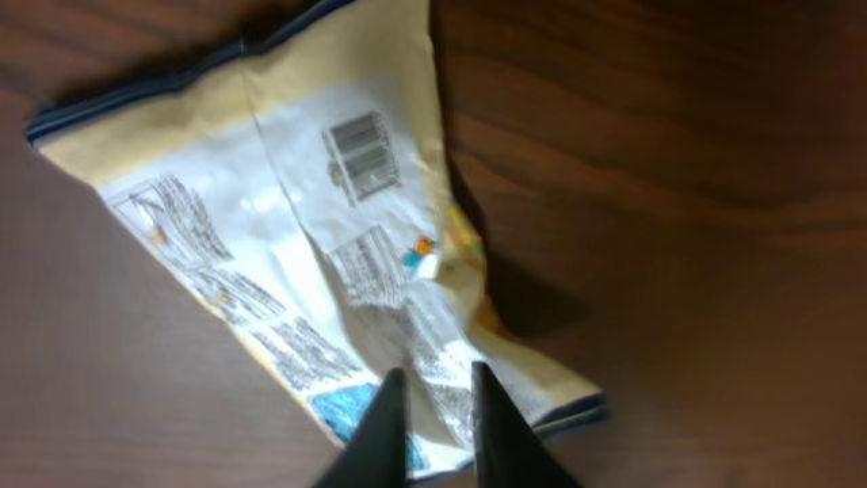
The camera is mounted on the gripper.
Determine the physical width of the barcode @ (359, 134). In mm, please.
18 millimeters

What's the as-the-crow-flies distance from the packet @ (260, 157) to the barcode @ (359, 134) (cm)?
3.6 centimeters

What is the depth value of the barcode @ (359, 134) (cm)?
16.1 centimeters

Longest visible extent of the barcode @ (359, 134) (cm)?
2.8 centimeters

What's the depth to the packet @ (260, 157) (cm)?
15.6 centimeters

